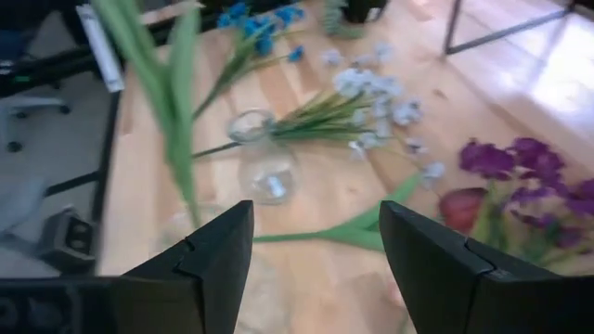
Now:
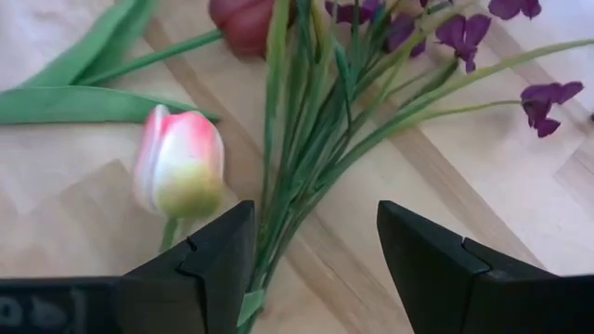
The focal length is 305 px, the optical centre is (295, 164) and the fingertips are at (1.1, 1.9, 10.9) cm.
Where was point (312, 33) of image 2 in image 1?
[500, 229]
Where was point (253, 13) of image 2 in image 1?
[465, 213]
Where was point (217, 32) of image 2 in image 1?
[441, 217]
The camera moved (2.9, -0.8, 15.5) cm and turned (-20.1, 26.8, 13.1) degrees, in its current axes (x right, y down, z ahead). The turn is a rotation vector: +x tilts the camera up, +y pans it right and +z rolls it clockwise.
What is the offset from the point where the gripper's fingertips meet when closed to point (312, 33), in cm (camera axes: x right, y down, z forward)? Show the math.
Match in image 1: (500, 229)
Lens distortion: small
Corrected for the turn = (500, 229) rotated by (20.1, -26.8, -13.1) degrees = (330, 92)
Disparity in y = 92 - 33 = 59 px
Pixels from centre = 92 - 164 = -72 px
Depth = (focal length · move down - pixels from centre · move ahead) / disparity = (305 · (-0.8) - (-72) · 15.5) / 59 = (-244 - (-1116)) / 59 = 872 / 59 = 14.8 cm
Right of the camera = (x - centre x) · depth / focal length = (312 - 295) · 14.8 / 305 = 0.8 cm
Down from the camera = (y - centre y) · depth / focal length = (33 - 164) · 14.8 / 305 = -6.4 cm
From the fingertips = (right, down, depth) - fingertips = (0.8, -6.4, 14.8) - (1.1, 1.9, 10.9) = (-0.3, -8.3, 3.9) cm
If I closed now, would that point be between the fingertips? no
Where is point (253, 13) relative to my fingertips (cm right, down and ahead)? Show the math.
Match in image 1: (465, 213)
Lens distortion: small
Corrected for the turn = (465, 213) rotated by (20.1, -26.8, -13.1) degrees = (303, 84)
Disparity in y = 84 - 13 = 71 px
Pixels from centre = 84 - 164 = -80 px
Depth = (focal length · move down - pixels from centre · move ahead) / disparity = (305 · (-0.8) - (-80) · 15.5) / 71 = (-244 - (-1240)) / 71 = 996 / 71 = 14.0 cm
Right of the camera = (x - centre x) · depth / focal length = (253 - 295) · 14.0 / 305 = -1.9 cm
Down from the camera = (y - centre y) · depth / focal length = (13 - 164) · 14.0 / 305 = -6.9 cm
From the fingertips = (right, down, depth) - fingertips = (-1.9, -6.9, 14.0) - (1.1, 1.9, 10.9) = (-3.0, -8.8, 3.1) cm
If I closed now, would that point be between the fingertips? no
